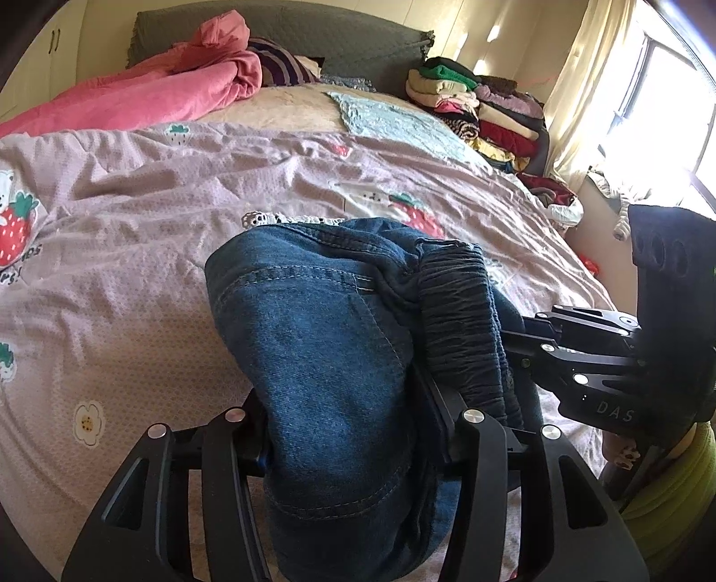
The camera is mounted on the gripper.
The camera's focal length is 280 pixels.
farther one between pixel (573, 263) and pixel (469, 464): Pixel (573, 263).
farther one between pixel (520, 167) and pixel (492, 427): Pixel (520, 167).
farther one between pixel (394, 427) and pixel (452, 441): Pixel (394, 427).
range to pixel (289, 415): 77 mm.
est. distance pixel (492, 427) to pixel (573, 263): 559 mm.
